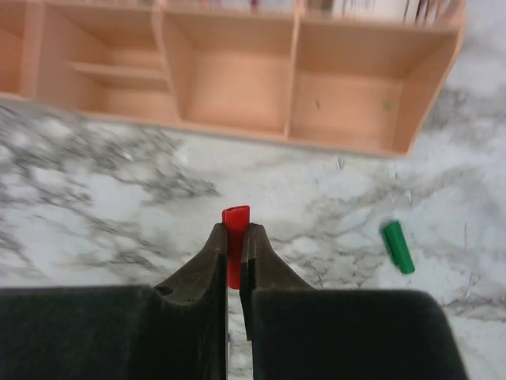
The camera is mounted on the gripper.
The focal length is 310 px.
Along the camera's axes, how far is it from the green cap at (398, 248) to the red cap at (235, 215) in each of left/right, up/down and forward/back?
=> 11.8 cm to the left, 3.3 cm up, 10.1 cm back.
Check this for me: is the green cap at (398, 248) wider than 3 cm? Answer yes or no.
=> No.
